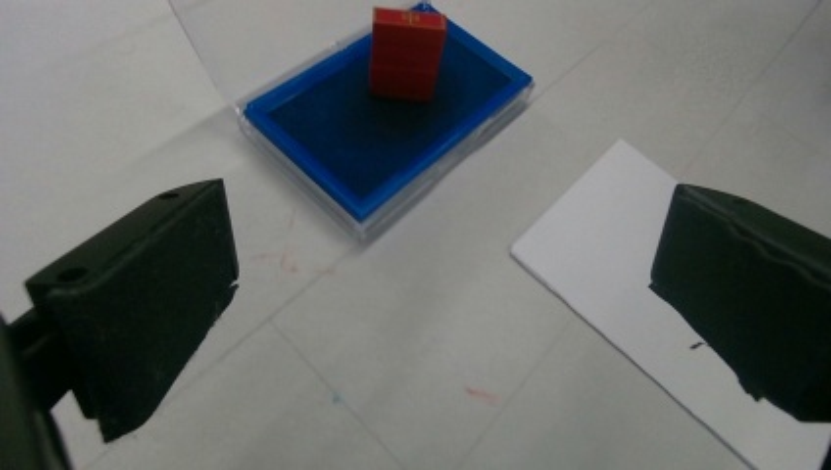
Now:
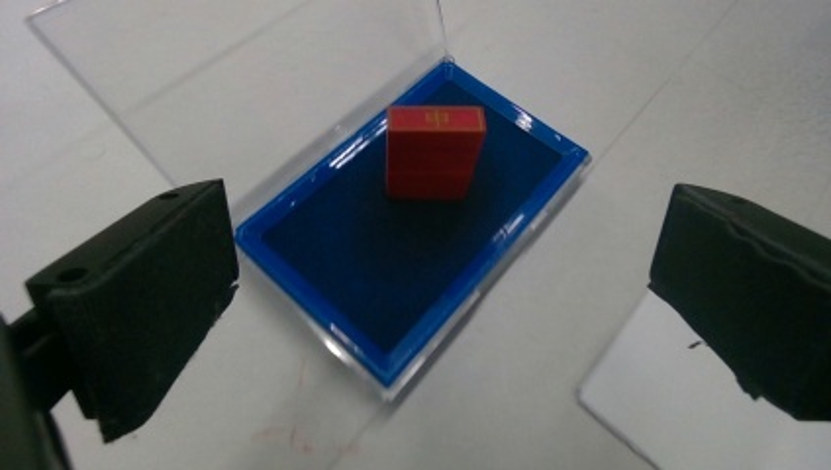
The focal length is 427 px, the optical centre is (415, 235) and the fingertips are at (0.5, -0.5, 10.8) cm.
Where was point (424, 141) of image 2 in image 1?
[400, 35]
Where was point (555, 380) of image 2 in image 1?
[493, 238]
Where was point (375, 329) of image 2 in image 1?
[354, 182]
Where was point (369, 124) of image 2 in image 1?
[358, 42]
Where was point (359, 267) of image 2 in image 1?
[344, 140]
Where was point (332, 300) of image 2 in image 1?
[321, 160]
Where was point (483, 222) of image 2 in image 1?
[443, 118]
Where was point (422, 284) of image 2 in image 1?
[393, 156]
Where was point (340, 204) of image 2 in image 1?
[332, 96]
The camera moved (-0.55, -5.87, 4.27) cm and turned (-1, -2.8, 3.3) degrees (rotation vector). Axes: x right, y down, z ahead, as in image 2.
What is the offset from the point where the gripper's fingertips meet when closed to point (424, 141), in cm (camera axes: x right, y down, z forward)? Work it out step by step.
Match in image 1: (400, 35)
Lens distortion: small
Without the rotation = (400, 35) rotated by (1, 2.8, -3.3) degrees = (409, 27)
Disparity in y = 27 - 141 = -114 px
Pixels from centre = 27 - 235 = -208 px
Depth = (focal length * move down - pixels from centre * move ahead) / disparity = (427 * (-5.87) - (-208) * 4.27) / (-114) = (-2506.49 - (-888.16)) / (-114) = -1618.33 / (-114) = 14.2 cm
Right of the camera = (x - centre x) * depth / focal length = (424 - 415) * 14.2 / 427 = 0.3 cm
Down from the camera = (y - centre y) * depth / focal length = (141 - 235) * 14.2 / 427 = -3.1 cm
Offset = (right, down, depth) - fingertips = (0.3, -3.1, 14.2) - (0.5, -0.5, 10.8) = (-0.2, -2.6, 3.4) cm
Between the fingers? no
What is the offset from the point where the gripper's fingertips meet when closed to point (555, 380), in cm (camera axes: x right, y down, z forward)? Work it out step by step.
Match in image 1: (493, 238)
Lens distortion: small
Without the rotation = (493, 238) rotated by (1, 2.8, -3.3) degrees = (515, 225)
Disparity in y = 225 - 380 = -155 px
Pixels from centre = 225 - 235 = -10 px
Depth = (focal length * move down - pixels from centre * move ahead) / disparity = (427 * (-5.87) - (-10) * 4.27) / (-155) = (-2506.49 - (-42.7)) / (-155) = -2463.79 / (-155) = 15.9 cm
Right of the camera = (x - centre x) * depth / focal length = (555 - 415) * 15.9 / 427 = 5.2 cm
Down from the camera = (y - centre y) * depth / focal length = (380 - 235) * 15.9 / 427 = 5.4 cm
Offset = (right, down, depth) - fingertips = (5.2, 5.4, 15.9) - (0.5, -0.5, 10.8) = (4.7, 5.9, 5.1) cm
Between the fingers? no
